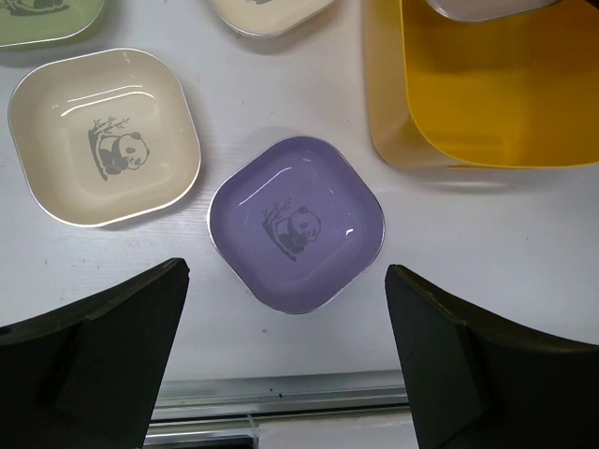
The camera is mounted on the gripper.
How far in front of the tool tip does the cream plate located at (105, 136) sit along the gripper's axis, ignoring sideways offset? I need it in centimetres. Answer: approximately 19.9 cm
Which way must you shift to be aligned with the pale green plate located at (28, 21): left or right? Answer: left
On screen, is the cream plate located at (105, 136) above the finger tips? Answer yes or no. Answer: yes
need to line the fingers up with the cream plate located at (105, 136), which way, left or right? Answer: left
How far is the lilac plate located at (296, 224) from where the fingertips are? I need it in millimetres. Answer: approximately 218 mm
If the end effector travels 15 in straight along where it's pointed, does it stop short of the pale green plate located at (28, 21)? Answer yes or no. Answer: no
